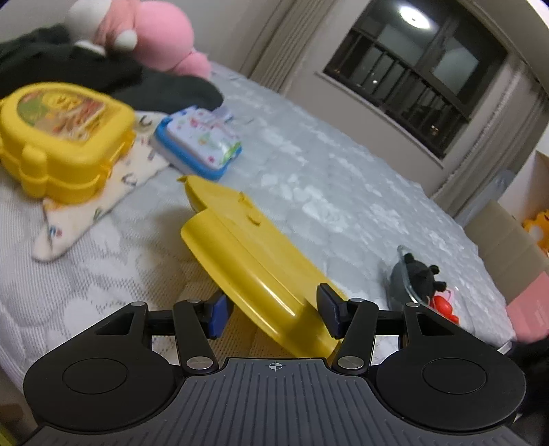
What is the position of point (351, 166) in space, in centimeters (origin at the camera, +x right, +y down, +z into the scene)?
(25.4, -19.8, 81.2)

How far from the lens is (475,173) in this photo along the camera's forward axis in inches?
70.88

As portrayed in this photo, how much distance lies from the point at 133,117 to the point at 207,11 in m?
1.112

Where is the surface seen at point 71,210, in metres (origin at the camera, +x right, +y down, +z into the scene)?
(-0.181, -0.014, 0.175)

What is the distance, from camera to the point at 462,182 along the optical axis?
72.99 inches

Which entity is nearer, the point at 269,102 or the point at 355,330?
the point at 355,330

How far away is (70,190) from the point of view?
16.9 cm

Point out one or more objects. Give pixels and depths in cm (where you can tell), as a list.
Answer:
- patterned cloth [86,209]: 18.8 cm
- black plush [420,274]: 32.5 cm
- cardboard box [508,247]
- closed yellow lunch box [62,137]: 16.0 cm
- yellow lid [254,254]: 15.0 cm
- blue-edged case [196,141]: 31.7 cm

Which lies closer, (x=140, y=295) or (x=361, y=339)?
(x=361, y=339)

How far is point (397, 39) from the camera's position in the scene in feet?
5.276

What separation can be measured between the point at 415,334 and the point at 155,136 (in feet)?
1.121

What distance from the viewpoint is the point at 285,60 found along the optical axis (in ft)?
5.842

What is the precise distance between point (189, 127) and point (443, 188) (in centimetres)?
234.7

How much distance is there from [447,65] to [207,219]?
2.637 meters

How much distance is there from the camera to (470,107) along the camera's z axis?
5.571 feet

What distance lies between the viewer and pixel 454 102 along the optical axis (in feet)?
5.685

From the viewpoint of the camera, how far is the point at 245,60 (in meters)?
1.806

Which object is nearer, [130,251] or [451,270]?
[130,251]
